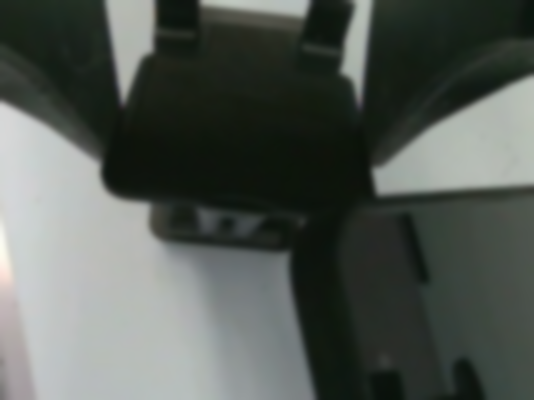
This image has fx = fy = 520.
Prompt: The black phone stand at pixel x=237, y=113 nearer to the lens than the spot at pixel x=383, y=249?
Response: No.

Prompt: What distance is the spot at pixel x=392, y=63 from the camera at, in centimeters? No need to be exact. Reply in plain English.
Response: Somewhere near 11 cm.

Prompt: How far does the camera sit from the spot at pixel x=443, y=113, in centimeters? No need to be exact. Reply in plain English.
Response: Maybe 11 cm.

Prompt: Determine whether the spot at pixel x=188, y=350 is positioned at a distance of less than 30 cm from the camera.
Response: Yes.

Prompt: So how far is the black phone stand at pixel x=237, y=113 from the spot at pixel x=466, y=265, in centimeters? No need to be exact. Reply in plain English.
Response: The distance is about 7 cm.

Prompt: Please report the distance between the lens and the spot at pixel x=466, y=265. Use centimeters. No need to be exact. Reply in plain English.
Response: It's about 12 cm away.

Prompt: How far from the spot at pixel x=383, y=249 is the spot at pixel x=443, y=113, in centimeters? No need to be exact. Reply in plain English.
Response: Somewhere around 3 cm.

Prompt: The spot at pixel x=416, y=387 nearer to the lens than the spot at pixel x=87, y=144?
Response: Yes.

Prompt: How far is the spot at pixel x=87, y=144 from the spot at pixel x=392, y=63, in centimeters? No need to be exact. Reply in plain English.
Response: About 7 cm, straight-line.

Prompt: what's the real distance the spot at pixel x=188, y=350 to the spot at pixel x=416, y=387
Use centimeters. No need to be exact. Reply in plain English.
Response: ~17 cm

